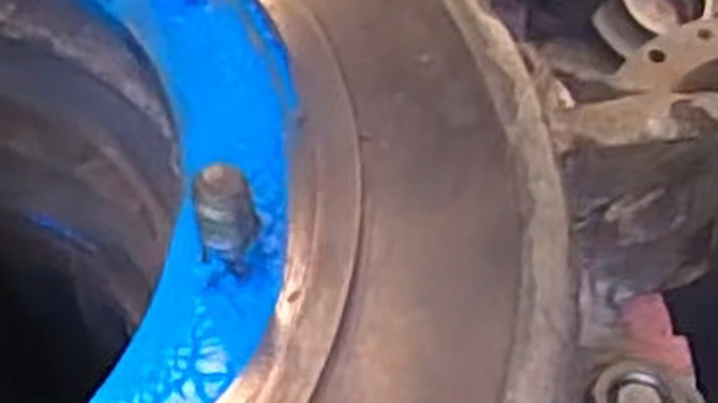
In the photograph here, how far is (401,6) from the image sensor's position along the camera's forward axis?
0.313 m

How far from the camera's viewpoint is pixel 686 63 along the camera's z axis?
87.4 centimetres

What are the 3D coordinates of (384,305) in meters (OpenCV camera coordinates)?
(0.005, 0.022, 0.255)

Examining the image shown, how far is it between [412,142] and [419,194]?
16 millimetres

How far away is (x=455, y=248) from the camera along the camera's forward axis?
0.864 feet

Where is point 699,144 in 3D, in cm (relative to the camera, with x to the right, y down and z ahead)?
(8.6, -1.4, 31.4)

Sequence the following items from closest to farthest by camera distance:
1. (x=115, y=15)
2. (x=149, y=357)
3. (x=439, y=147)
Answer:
(x=149, y=357) → (x=439, y=147) → (x=115, y=15)

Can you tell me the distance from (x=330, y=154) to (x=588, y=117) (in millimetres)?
73

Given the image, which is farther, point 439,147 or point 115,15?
point 115,15

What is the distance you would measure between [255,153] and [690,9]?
1.028 meters

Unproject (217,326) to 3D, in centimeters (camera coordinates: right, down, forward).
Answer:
(-2.9, 2.6, 25.0)

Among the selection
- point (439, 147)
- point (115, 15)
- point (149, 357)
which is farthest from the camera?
point (115, 15)

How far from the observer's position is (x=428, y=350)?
0.247 meters

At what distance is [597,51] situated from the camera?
1215 mm

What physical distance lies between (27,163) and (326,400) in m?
0.186

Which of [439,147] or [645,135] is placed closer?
[439,147]

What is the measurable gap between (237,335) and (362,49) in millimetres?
87

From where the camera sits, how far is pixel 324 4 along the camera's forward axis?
1.018ft

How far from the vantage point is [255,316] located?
253 millimetres

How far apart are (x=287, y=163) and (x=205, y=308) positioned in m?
0.043

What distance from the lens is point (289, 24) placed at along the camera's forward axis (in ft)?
1.000

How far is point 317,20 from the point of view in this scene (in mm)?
307
